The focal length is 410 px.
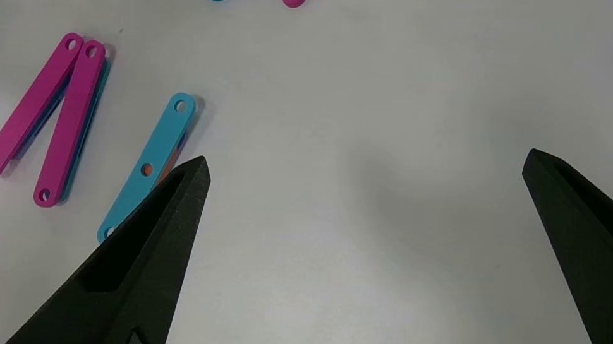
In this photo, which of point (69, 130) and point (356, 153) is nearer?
point (356, 153)

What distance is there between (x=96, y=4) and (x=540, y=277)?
38.1cm

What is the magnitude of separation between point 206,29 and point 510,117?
225 mm

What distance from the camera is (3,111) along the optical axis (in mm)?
348

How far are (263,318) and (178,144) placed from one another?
133 mm

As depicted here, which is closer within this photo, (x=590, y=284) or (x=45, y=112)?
(x=590, y=284)

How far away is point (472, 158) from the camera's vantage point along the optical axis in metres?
0.250

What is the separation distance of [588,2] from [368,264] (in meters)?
0.218

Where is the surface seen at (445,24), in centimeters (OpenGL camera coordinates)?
(9.4, 9.9, -27.2)

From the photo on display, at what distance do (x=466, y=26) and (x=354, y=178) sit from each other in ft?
0.411

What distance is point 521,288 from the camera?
0.229 meters

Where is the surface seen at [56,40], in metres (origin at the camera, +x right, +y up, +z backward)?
(-0.201, 0.107, -0.348)

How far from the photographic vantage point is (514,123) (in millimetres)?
248

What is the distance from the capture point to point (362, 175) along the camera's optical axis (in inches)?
10.44

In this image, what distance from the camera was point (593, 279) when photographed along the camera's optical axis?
0.085 metres

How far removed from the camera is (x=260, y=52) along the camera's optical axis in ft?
0.988

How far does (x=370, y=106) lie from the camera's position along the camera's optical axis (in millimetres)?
273

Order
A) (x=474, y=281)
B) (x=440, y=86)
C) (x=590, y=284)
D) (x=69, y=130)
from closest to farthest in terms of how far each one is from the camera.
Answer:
(x=590, y=284), (x=474, y=281), (x=440, y=86), (x=69, y=130)

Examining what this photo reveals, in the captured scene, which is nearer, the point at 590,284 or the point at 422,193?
the point at 590,284

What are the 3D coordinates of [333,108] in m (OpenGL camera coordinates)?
(0.019, 0.043, -0.279)

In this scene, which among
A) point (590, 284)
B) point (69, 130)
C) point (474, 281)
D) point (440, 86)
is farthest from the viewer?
point (69, 130)

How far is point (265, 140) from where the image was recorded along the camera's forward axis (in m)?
0.287

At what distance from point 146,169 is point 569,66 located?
0.288 m
